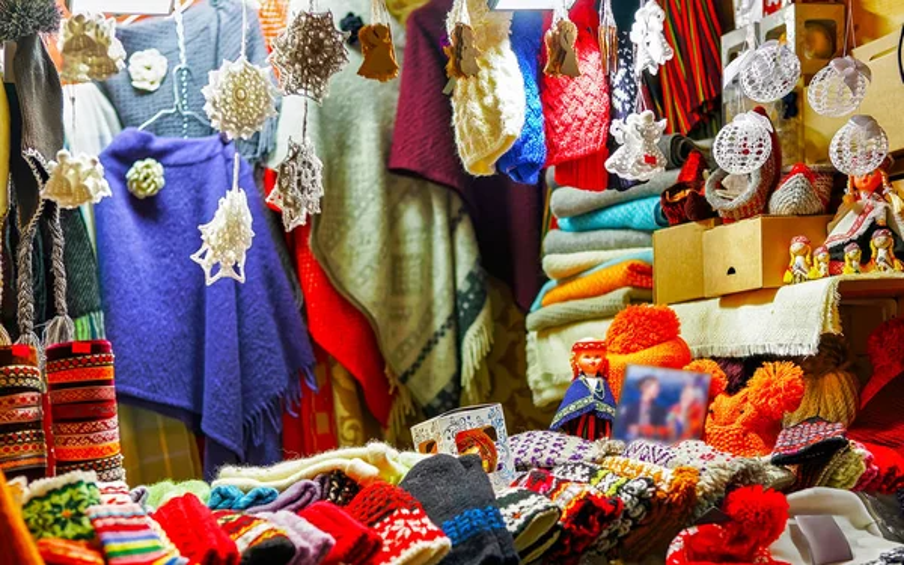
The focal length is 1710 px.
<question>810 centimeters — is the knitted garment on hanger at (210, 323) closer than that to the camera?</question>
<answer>Yes</answer>
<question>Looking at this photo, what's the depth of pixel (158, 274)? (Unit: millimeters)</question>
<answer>The depth is 3659 millimeters.</answer>
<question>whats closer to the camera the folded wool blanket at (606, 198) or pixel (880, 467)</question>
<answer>That's pixel (880, 467).</answer>
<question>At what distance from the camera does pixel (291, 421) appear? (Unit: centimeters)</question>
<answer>About 379.0 centimeters from the camera.</answer>
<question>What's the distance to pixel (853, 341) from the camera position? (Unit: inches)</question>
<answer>Close to 122.5 inches.</answer>
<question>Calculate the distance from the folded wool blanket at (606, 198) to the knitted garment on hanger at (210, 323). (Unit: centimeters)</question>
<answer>Straight line: 88.2 centimeters.</answer>
